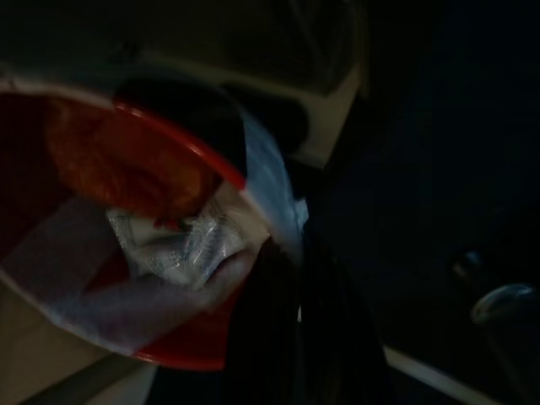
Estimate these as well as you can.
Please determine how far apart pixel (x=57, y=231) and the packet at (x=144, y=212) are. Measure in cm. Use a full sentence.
The distance separating pixel (x=57, y=231) and the packet at (x=144, y=212) is roughly 3.7 centimetres.
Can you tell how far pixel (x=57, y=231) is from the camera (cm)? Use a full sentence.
The distance between the lens and pixel (x=57, y=231) is 13.6 centimetres.
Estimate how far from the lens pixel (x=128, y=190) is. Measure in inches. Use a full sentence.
Measured from the camera, pixel (x=128, y=190) is 5.2 inches away.
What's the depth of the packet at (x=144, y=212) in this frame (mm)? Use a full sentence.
Along the camera's viewing axis, the packet at (x=144, y=212) is 134 millimetres out.
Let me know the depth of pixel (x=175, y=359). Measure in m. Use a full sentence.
Along the camera's viewing axis, pixel (x=175, y=359) is 0.126 metres out.
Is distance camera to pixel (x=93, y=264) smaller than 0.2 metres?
Yes
